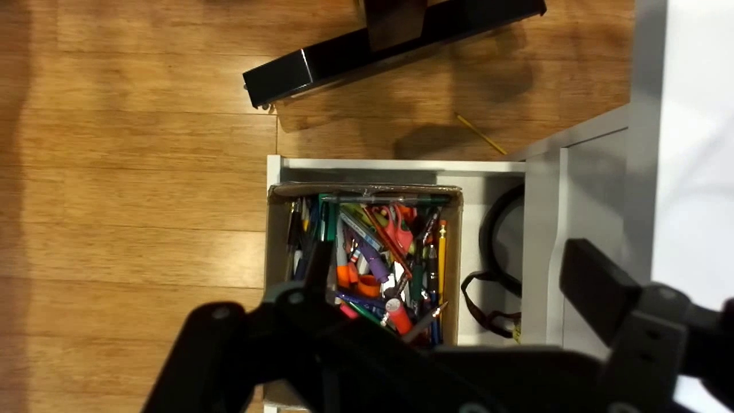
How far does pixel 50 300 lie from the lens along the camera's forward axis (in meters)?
1.026

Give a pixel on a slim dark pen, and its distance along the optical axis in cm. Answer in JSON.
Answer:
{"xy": [424, 200], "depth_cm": 46.2}

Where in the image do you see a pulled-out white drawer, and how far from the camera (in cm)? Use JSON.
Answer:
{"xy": [367, 164], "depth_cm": 51.9}

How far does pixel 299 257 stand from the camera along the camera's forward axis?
475mm

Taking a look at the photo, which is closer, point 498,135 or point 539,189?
point 539,189

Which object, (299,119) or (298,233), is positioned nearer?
(298,233)

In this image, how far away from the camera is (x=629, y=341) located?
8.9 centimetres

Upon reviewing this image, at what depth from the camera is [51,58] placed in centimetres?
101.2

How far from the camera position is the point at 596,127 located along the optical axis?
1.088ft

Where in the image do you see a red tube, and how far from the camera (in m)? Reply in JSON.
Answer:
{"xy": [400, 319], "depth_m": 0.457}

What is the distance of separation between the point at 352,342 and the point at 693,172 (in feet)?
0.785

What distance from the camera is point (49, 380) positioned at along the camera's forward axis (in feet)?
3.388

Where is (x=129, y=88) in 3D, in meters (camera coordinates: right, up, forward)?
(-0.572, 0.287, 1.002)

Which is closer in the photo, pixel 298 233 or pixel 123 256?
pixel 298 233

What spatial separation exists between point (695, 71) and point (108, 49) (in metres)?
1.155

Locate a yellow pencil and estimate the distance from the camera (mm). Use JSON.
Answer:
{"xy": [441, 257], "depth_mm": 470}

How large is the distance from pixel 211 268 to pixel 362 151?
17.84 inches

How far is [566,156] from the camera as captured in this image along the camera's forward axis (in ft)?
1.287

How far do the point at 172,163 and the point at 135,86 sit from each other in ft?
0.675

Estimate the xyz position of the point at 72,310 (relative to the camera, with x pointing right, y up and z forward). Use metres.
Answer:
(-0.722, -0.245, 1.023)

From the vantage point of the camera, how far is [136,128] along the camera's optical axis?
1.002 metres
